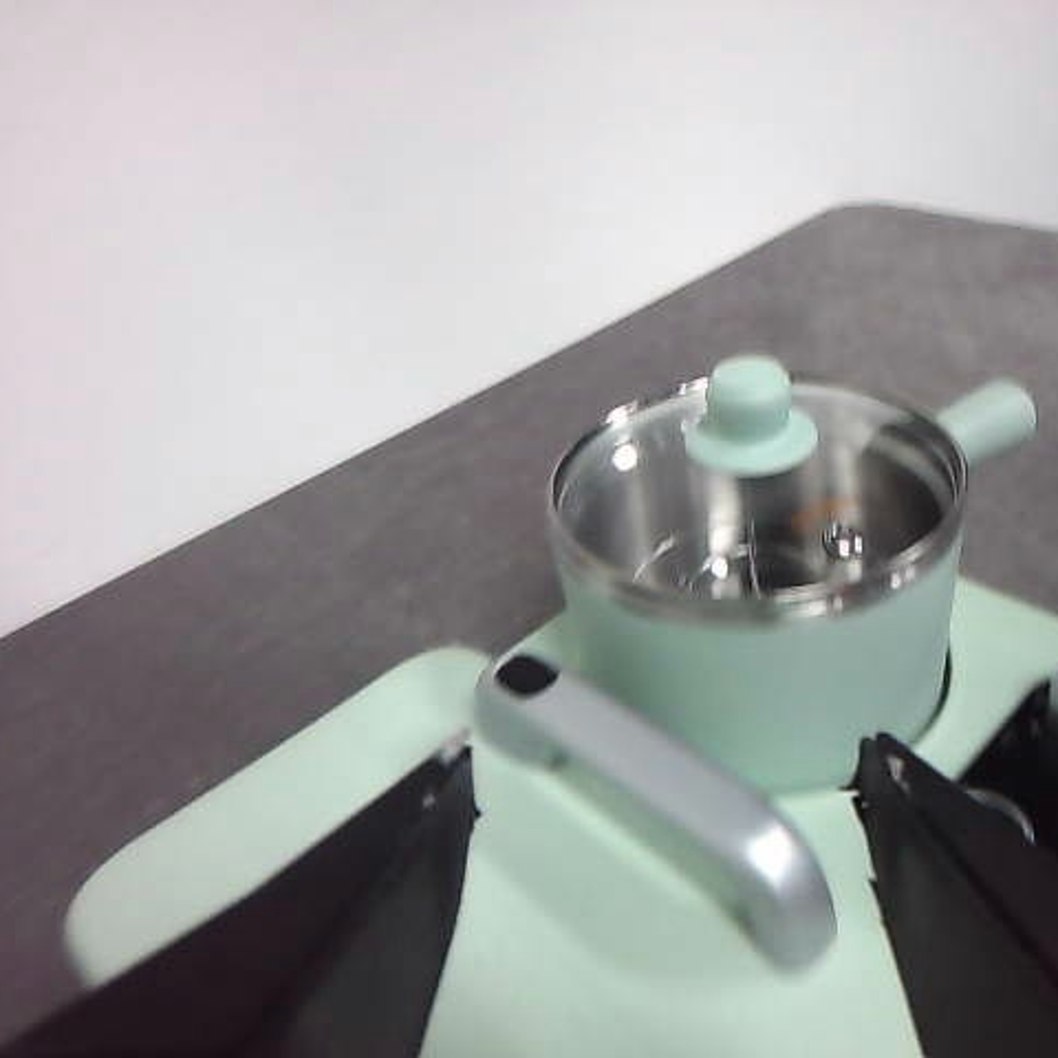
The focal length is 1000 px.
For the mint-green knob at (x=750, y=435) to end up where the mint-green steel-rimmed steamer pot at (x=818, y=622) is, the camera-frame move is 0.02m right, 0.06m down and 0.04m back.
For the lid at (x=717, y=463) to end up where the mint-green knob at (x=750, y=435) is, the camera-frame move is 0.01m right, 0.01m up and 0.00m back.
